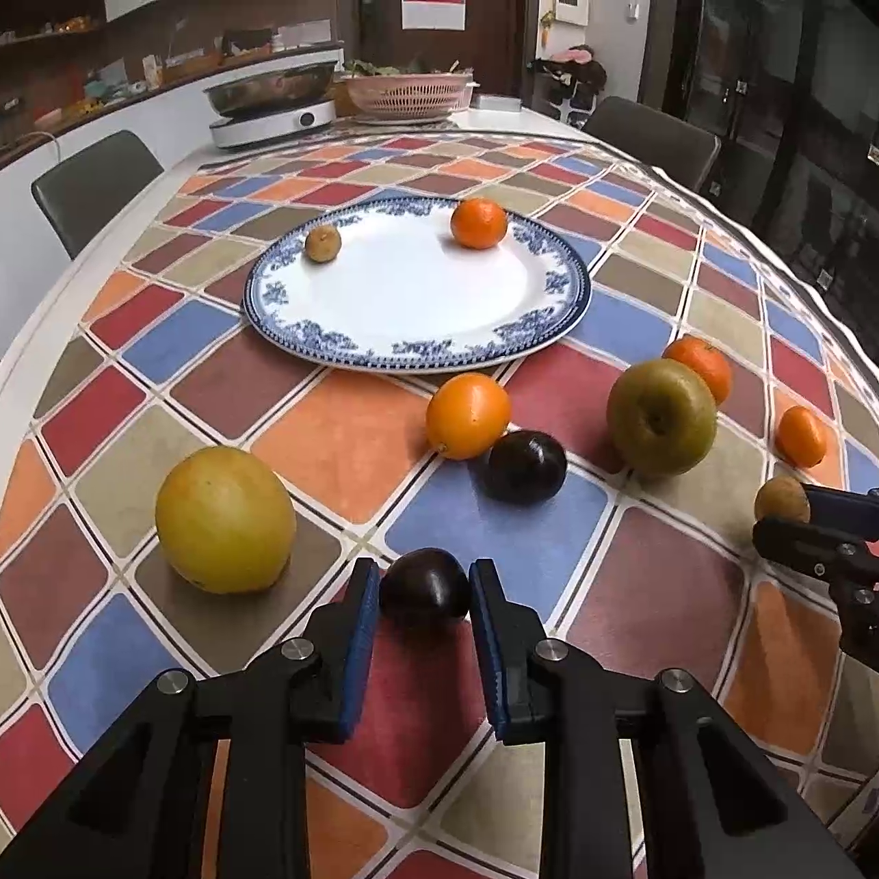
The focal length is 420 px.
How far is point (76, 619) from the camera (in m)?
0.129
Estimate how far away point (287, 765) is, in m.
0.048
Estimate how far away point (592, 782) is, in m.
0.042
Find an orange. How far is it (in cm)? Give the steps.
Pixel: (468, 415)
Edge pixels: (435, 450), (496, 382)
Size in the image = sqrt((496 - 435)^2 + (450 - 382)^2) = 91 px
Actual size: about 3.7 cm
Depth = focal length * actual size / size in the image = 420 * 3.7 / 91 = 17.1 cm
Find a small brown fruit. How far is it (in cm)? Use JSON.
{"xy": [323, 242], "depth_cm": 25.0}
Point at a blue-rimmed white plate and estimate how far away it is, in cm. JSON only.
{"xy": [403, 301], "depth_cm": 23.3}
